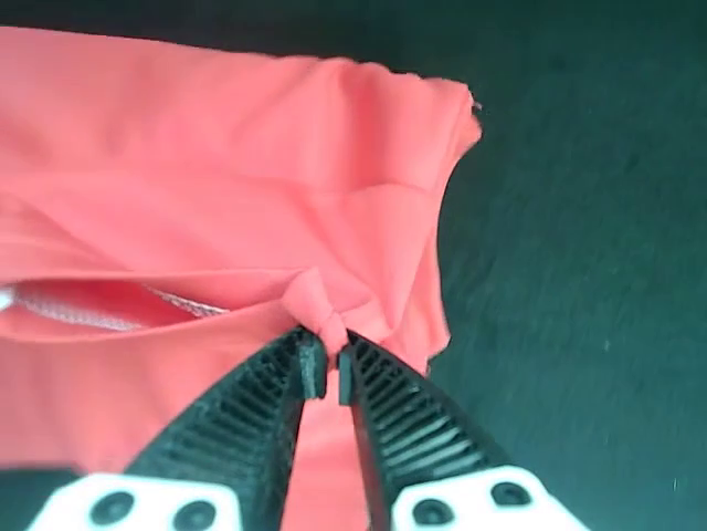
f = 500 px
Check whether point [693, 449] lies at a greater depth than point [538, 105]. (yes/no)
Yes
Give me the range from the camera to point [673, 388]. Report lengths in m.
0.260
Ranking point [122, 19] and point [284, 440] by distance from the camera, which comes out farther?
point [122, 19]
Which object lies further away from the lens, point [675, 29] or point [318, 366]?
point [675, 29]
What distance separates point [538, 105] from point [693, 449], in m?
0.201
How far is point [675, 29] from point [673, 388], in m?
0.176
